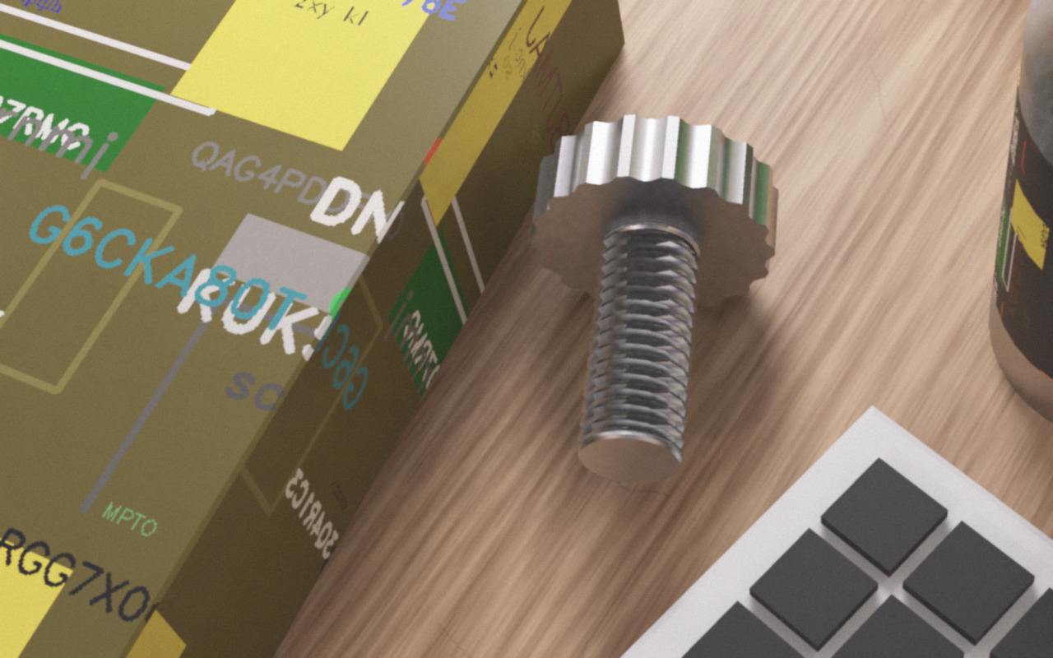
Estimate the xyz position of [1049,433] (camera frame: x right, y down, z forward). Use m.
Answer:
(0.100, 0.020, 0.344)

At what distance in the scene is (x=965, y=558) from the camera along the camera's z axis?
0.316 metres

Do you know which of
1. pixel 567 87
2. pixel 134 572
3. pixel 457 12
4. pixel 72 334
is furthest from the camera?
pixel 567 87

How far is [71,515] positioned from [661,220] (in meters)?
0.121

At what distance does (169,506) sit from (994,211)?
0.179m

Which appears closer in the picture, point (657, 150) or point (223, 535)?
point (223, 535)

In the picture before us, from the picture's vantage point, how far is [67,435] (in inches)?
12.42

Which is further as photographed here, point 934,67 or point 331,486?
point 934,67

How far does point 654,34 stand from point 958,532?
0.479 ft

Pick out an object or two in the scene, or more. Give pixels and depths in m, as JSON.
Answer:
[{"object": "bolt", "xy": [648, 269], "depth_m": 0.338}]

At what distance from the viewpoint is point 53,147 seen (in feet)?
1.150

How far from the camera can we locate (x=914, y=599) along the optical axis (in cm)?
31.6

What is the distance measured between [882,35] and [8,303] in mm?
197

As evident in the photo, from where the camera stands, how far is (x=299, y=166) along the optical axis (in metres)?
0.339

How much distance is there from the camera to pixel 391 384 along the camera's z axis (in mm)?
352

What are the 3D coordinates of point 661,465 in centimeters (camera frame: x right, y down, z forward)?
(2.5, 2.5, 32.7)

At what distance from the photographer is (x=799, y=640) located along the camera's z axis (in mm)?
315

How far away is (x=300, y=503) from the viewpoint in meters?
0.333
